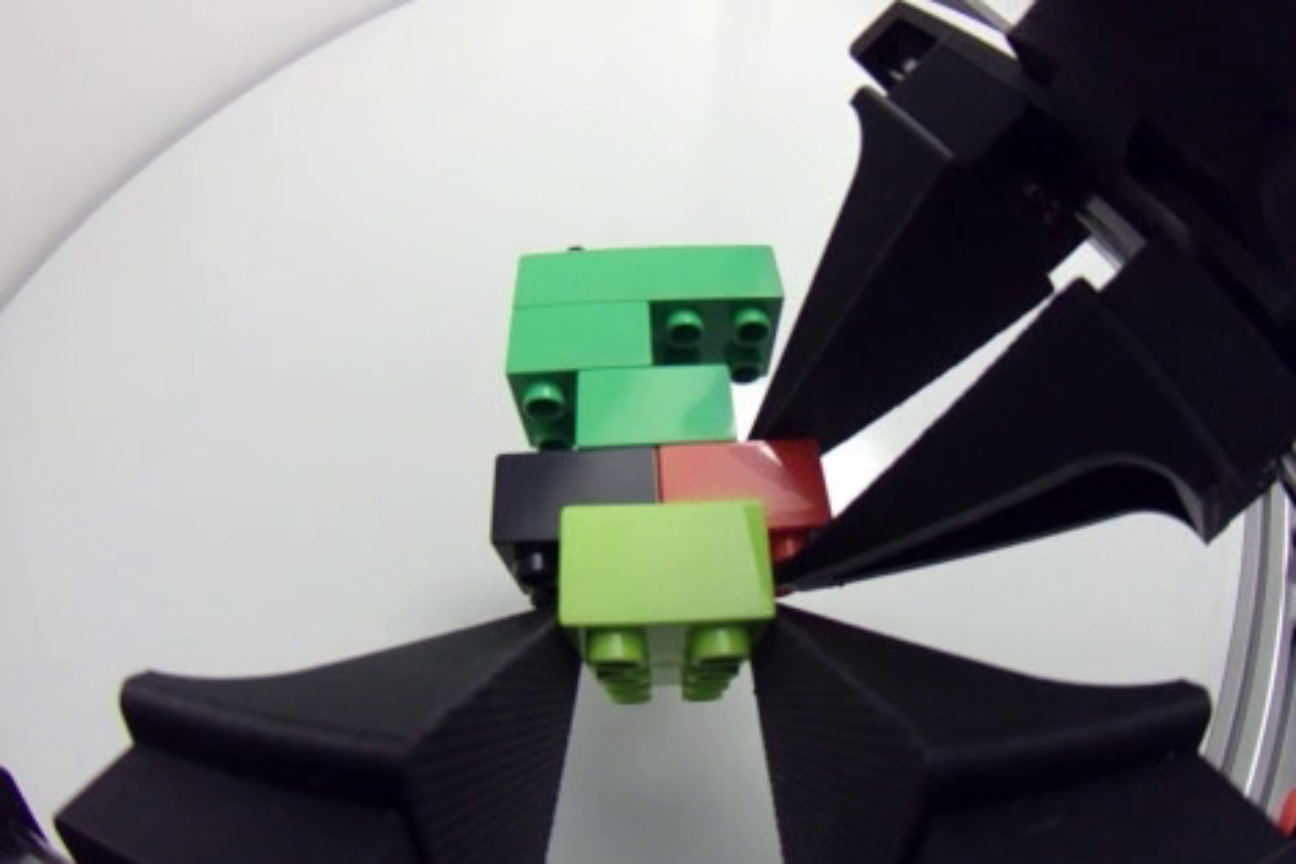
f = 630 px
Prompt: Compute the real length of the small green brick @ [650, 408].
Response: It's about 0.031 metres long.

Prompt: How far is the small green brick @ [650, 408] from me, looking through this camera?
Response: Estimated at 0.124 metres.

